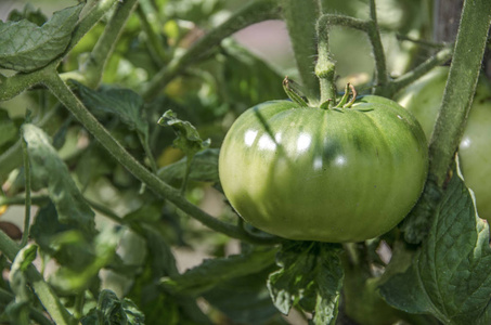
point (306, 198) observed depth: 41 centimeters
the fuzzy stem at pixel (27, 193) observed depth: 43 centimeters
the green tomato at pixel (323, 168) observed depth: 40 centimeters
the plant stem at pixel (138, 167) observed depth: 45 centimeters
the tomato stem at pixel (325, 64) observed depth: 43 centimeters
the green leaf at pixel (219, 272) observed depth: 50 centimeters
